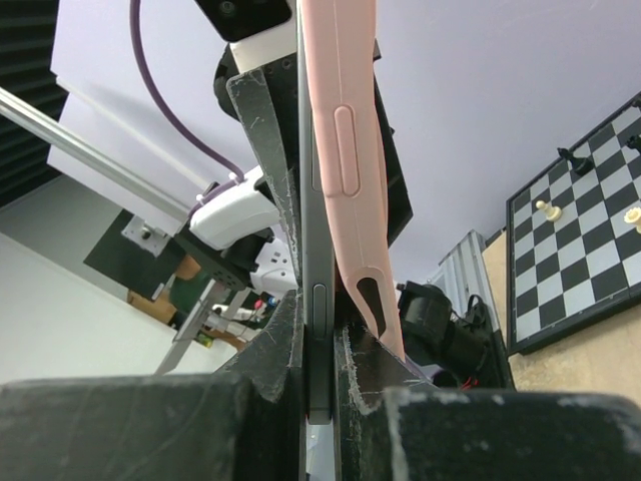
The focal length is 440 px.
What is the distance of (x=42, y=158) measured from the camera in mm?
3354

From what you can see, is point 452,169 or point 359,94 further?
point 452,169

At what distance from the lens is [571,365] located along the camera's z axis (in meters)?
0.46

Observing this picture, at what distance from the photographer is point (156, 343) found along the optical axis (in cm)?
297.1

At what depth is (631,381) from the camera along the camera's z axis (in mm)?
387

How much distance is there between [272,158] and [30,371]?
2853 mm

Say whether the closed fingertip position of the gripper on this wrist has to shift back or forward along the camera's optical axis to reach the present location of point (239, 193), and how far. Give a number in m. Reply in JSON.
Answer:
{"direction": "forward", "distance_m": 0.306}

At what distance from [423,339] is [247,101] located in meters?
0.39

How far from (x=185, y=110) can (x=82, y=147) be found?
0.689 feet

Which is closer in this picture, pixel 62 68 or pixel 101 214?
pixel 62 68

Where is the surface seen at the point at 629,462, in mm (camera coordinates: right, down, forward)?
(22, 16, 31)

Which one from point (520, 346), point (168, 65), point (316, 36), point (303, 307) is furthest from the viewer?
point (168, 65)

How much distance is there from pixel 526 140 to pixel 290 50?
58.5 centimetres

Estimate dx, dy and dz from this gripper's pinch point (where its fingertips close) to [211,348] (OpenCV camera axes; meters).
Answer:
(-0.807, 0.772, 3.077)

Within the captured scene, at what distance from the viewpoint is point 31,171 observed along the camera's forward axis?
3.32 m

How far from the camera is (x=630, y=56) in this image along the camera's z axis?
0.61 meters

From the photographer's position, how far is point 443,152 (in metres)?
0.74

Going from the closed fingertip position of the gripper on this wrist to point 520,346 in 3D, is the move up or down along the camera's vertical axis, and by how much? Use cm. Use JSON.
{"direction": "down", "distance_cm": 9.8}

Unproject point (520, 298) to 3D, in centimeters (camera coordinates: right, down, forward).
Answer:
(26.0, 7.5, 56.1)

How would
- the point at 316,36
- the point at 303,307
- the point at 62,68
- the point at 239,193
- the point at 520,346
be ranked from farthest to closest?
the point at 62,68, the point at 520,346, the point at 239,193, the point at 303,307, the point at 316,36

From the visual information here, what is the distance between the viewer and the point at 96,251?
1230mm

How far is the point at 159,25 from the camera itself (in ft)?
2.59

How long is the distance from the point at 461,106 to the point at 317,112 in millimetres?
681

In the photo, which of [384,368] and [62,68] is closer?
[384,368]

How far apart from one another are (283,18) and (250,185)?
0.22 metres

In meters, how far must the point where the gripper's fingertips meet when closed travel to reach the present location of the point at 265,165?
0.10

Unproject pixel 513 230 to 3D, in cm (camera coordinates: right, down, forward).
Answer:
(29.7, -1.5, 66.6)
